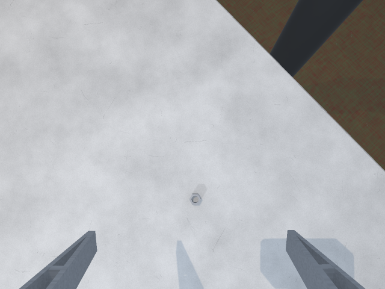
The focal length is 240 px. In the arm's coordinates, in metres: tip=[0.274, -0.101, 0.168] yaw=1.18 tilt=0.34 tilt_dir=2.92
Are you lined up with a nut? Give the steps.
Nut: at (195, 203)
Going straight down, the gripper lands at: (198, 207)
Offset right in the image ≈ -0.003 m
Offset up in the image ≈ 0.004 m
Image right, in the arm's axes = (cos(yaw), sin(yaw)) = (cos(1.18), sin(1.18)) = (0.381, 0.925)
Image up, in the arm's axes = (-sin(yaw), cos(yaw)) = (-0.925, 0.381)
Move = offset right × image right + offset up × image up = -0.003 × (0.381, 0.925) + 0.004 × (-0.925, 0.381) = (-0.005, -0.001) m
Goal = tip + move = (0.274, -0.101) + (-0.005, -0.001) = (0.269, -0.102) m
Distance to move = √((-0.005)² + (-0.001)²) = 0.005 m
Lined up (within 0.02 m)? 0.005 < 0.02, so yes
